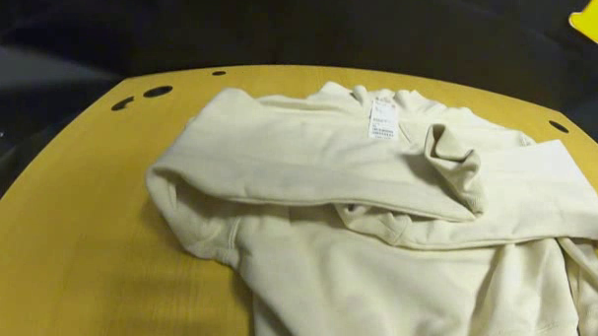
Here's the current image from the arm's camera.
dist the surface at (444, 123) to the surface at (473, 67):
30.1 centimetres.
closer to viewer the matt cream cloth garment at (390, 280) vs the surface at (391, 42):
The matt cream cloth garment at (390, 280).
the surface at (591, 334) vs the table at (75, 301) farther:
The table at (75, 301).
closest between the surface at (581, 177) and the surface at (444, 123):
The surface at (581, 177).
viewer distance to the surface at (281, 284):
18.8 centimetres.
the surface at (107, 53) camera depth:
54.8 centimetres.
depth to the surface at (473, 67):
59.4 centimetres.
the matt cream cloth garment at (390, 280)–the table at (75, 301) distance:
25.1 centimetres.
